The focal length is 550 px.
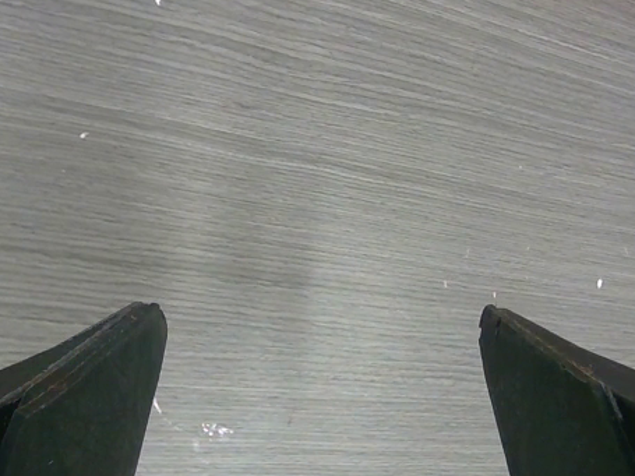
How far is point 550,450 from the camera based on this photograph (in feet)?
0.334

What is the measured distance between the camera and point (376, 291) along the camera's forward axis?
299mm

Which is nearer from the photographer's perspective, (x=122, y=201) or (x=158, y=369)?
(x=158, y=369)

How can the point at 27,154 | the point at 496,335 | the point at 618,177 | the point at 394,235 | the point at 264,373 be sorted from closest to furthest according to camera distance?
1. the point at 496,335
2. the point at 27,154
3. the point at 264,373
4. the point at 394,235
5. the point at 618,177

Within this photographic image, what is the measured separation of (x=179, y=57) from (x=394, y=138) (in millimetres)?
118

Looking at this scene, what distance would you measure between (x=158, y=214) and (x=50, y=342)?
0.076m

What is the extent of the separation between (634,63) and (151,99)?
0.300m

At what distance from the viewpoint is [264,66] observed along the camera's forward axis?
0.915ft

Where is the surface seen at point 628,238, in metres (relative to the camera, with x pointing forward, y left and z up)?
(0.351, -0.204, 0.000)

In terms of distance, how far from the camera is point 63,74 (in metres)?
0.252

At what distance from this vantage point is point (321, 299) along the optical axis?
28.9 cm

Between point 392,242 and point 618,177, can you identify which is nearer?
point 392,242

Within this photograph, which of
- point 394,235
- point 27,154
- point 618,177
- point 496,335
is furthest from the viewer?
point 618,177

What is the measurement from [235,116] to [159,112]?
36mm

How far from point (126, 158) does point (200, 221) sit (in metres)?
0.045

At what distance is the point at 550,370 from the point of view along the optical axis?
0.102 m

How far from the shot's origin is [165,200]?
10.45 inches

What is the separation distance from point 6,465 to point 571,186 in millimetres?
335

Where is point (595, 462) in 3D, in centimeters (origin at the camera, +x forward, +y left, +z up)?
(8.5, -4.5, -3.6)

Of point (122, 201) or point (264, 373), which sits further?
point (264, 373)

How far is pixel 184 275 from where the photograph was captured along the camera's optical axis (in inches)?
10.58

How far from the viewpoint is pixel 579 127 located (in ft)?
1.108

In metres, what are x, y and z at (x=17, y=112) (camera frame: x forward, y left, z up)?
(0.246, 0.133, 0.055)
